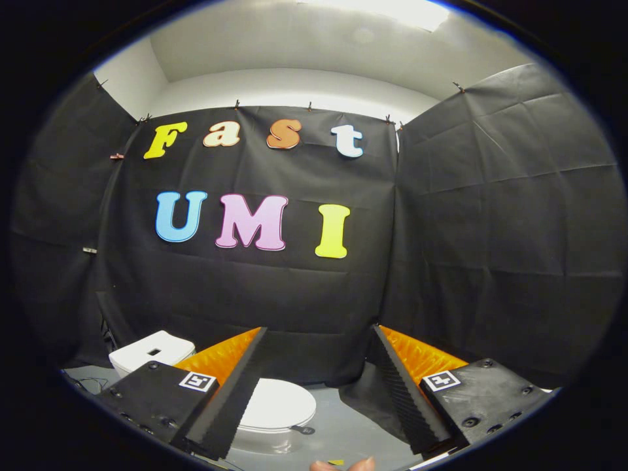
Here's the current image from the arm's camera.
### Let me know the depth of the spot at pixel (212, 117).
Somewhere near 44.0 inches.

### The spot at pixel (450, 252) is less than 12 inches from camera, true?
no

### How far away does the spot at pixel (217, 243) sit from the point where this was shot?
40.5 inches from the camera.

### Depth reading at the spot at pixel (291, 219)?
About 42.8 inches.

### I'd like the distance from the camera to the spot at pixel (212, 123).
Around 43.8 inches.

